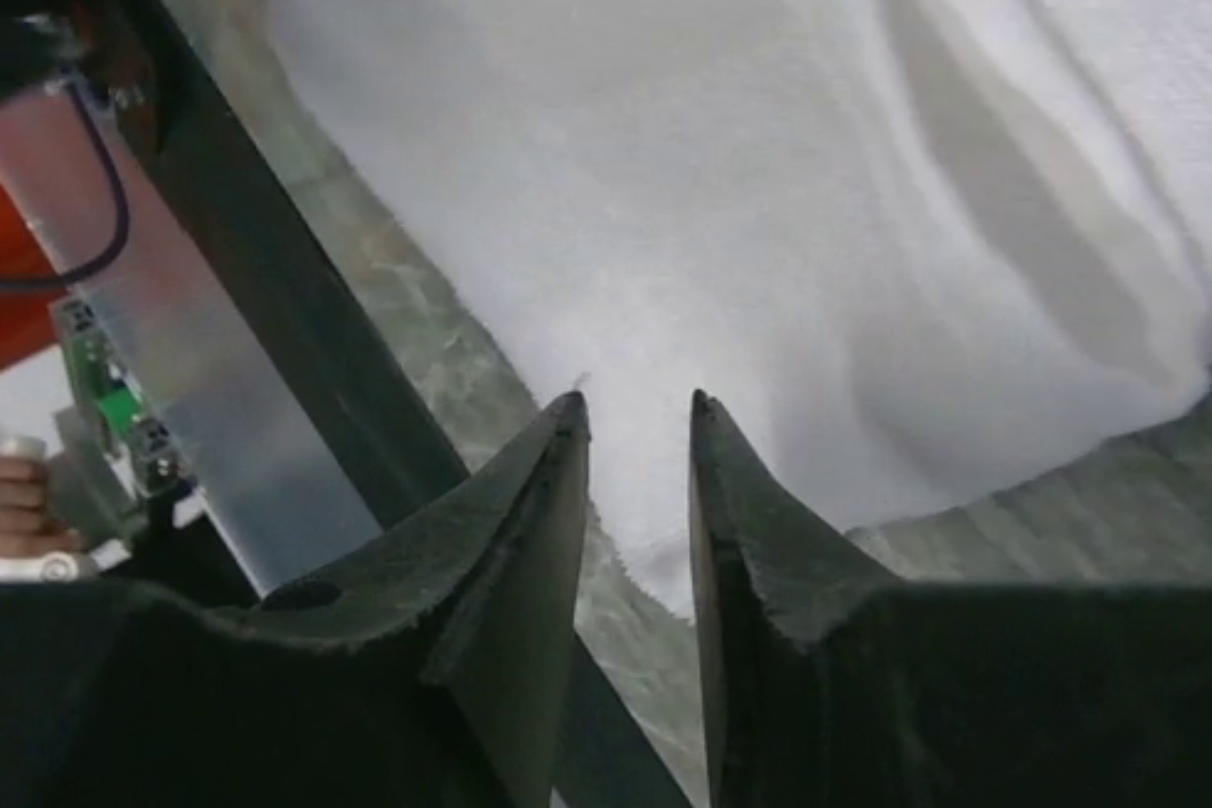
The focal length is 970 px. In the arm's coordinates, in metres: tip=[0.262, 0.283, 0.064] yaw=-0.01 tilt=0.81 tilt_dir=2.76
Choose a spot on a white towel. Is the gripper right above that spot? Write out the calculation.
White towel: at (910, 82)
Spot straight below the gripper: (833, 289)
Offset right in the image ≈ 0.009 m
Offset up in the image ≈ 0.042 m
Image right, in the arm's axes = (cos(yaw), sin(yaw)) = (cos(-0.01), sin(-0.01)) = (1.000, -0.010)
Image up, in the arm's axes = (-sin(yaw), cos(yaw)) = (0.010, 1.000)
Move = offset right × image right + offset up × image up = 0.009 × (1.000, -0.010) + 0.042 × (0.010, 1.000) = (0.009, 0.042) m
Goal = tip + move = (0.262, 0.283) + (0.009, 0.042) = (0.271, 0.325) m
Distance to move = √(0.009² + 0.042²) = 0.043 m
Lined up (within 0.02 m)? 0.043 ≥ 0.02, so no
